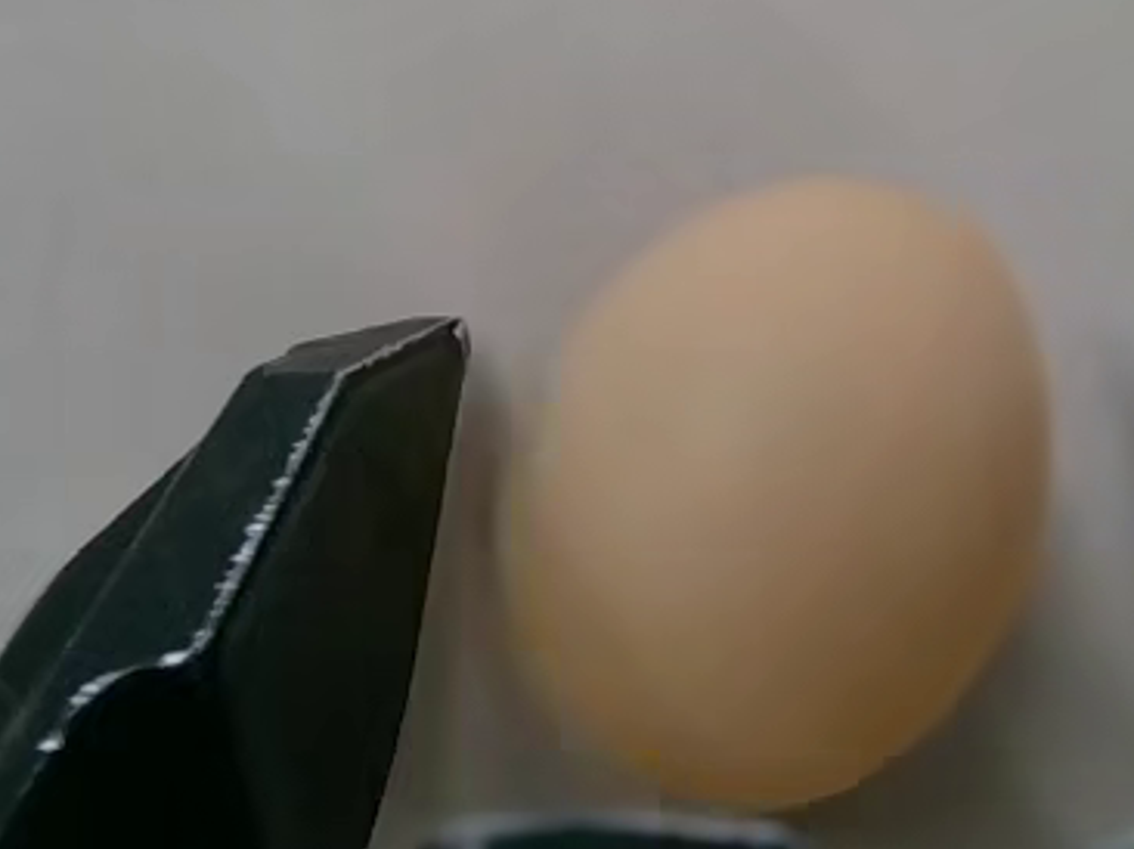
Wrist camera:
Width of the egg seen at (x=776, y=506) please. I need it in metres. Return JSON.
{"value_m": 0.04}
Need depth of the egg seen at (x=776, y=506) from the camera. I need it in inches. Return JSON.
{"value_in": 3}
